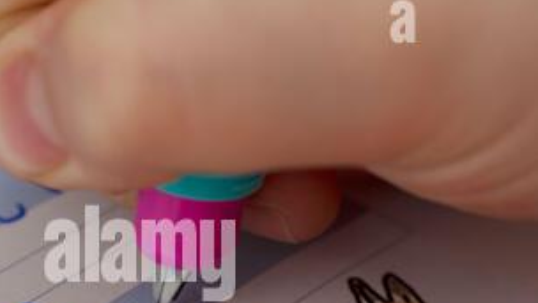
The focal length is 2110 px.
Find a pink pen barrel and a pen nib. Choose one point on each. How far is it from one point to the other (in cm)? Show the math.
Pink pen barrel: at (186, 231), depth ≈ 23.7 cm
Pen nib: at (167, 295), depth ≈ 24.3 cm
Gap in the image plane ≈ 0.8 cm
Depth gap = 24.3 - 23.7 = 0.6 cm
Distance = √(gap in the image plane² + depth gap²) = √(0.8² + 0.6²) = 1.0 cm
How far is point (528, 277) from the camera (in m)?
0.257
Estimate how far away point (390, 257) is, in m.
0.257
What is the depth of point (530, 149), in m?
0.230
